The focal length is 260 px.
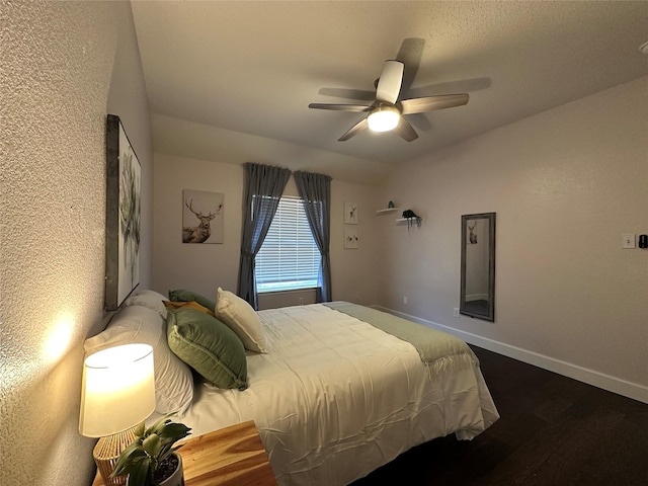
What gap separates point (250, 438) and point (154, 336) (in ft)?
1.90

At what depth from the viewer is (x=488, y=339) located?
3229 millimetres

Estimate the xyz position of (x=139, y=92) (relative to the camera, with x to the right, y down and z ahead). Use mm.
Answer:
(-1390, -1131, 1957)

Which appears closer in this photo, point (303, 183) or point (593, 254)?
point (593, 254)

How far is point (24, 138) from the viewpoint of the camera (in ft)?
1.70

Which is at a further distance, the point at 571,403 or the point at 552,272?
the point at 552,272

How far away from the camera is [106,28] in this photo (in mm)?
1092

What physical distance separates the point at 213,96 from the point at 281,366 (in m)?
2.48

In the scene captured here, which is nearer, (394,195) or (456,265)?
(456,265)

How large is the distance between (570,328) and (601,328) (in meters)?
0.23

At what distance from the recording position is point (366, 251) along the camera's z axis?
16.1ft

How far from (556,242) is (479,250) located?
784 mm

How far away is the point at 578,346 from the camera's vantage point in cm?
253

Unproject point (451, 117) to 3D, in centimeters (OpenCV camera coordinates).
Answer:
(140, -138, 288)

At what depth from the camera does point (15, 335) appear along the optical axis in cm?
48

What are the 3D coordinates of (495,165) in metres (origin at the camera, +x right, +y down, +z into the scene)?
(2.09, -0.94, 3.16)

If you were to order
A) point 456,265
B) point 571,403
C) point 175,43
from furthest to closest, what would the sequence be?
1. point 456,265
2. point 571,403
3. point 175,43

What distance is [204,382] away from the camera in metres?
1.31

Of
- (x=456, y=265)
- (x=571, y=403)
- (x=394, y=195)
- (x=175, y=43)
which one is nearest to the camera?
(x=175, y=43)

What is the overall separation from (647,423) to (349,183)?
417 cm

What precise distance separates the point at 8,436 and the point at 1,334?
185 millimetres

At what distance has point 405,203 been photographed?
14.5ft

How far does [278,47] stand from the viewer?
1.85 metres
